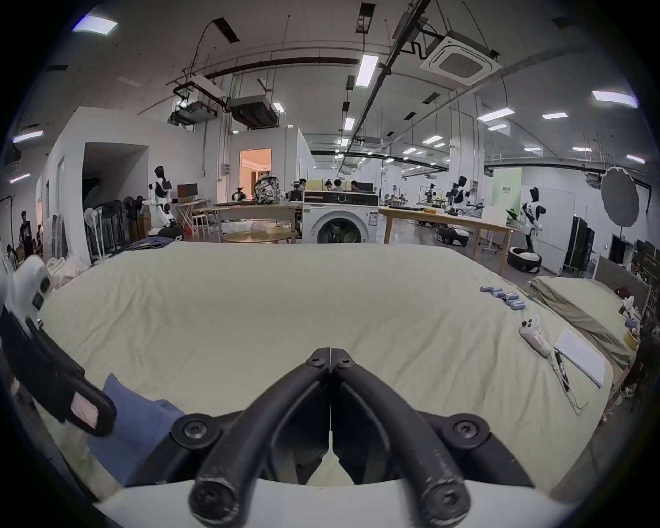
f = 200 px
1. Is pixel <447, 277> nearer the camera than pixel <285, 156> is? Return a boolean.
True
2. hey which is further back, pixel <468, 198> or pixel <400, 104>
Pixel <400, 104>.
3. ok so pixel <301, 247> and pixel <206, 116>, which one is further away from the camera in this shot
Pixel <206, 116>.
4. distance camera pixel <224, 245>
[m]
About 0.95 meters.
